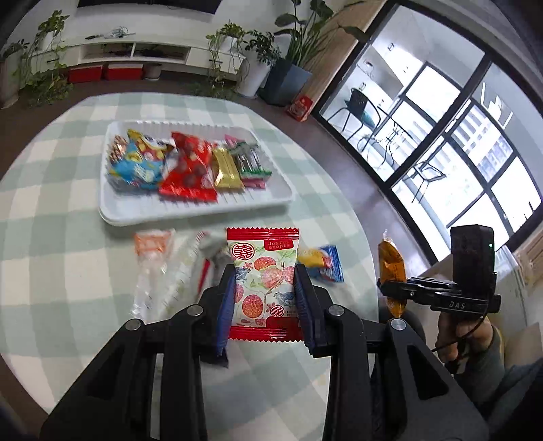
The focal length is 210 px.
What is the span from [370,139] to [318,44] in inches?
70.62

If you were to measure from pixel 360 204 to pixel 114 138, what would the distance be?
176.0 centimetres

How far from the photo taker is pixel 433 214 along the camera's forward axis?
2568 mm

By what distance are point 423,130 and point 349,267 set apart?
3.742 meters

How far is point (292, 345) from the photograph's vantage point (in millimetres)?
207

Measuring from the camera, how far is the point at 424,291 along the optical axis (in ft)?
0.668

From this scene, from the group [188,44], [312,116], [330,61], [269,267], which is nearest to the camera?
[269,267]

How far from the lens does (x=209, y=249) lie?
0.211 meters

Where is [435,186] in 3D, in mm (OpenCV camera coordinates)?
(2713, -489, 2500)

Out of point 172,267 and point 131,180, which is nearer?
point 172,267

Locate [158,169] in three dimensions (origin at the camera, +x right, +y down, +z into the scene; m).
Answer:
(-0.137, -0.061, 0.240)

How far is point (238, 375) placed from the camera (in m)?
0.163

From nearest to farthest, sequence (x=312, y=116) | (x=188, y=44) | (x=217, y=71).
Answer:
(x=188, y=44)
(x=217, y=71)
(x=312, y=116)

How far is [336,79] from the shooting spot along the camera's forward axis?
217.7cm

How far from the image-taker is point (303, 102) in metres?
2.007

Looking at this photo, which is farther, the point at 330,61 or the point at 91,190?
the point at 330,61

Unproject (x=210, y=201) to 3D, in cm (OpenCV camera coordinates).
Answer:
(-7.3, -2.1, 27.7)

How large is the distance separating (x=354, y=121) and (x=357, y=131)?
146 mm

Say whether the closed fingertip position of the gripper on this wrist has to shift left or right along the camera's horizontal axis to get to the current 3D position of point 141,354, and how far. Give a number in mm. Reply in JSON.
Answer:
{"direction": "left", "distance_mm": 42}

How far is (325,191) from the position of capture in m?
0.453

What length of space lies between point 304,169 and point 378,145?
3384mm

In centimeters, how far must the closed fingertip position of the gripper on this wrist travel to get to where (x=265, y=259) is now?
1.3

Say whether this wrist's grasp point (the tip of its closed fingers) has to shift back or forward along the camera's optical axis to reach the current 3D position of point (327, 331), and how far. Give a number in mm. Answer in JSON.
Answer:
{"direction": "back", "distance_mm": 59}

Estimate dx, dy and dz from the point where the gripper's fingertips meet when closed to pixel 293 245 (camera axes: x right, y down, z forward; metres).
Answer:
(0.018, -0.017, -0.002)

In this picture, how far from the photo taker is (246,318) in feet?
0.343

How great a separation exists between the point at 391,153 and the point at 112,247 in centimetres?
375.4

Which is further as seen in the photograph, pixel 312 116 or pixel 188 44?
pixel 312 116
